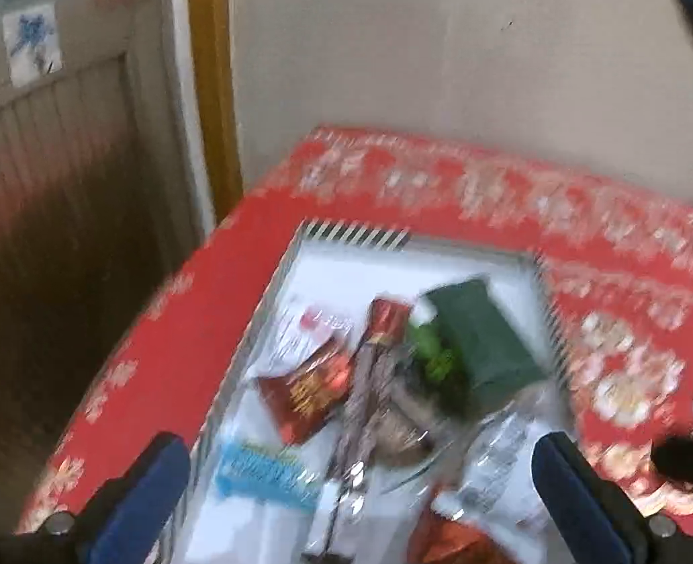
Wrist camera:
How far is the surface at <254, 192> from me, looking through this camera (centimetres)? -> 49.7 centimetres.
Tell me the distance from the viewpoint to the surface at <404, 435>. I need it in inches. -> 8.9 inches.
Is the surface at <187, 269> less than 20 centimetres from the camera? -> No.
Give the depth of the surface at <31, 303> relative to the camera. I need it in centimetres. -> 38.3 centimetres.
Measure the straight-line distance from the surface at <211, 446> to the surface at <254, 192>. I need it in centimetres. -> 34.7 centimetres.
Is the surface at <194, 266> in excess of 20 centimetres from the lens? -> Yes.
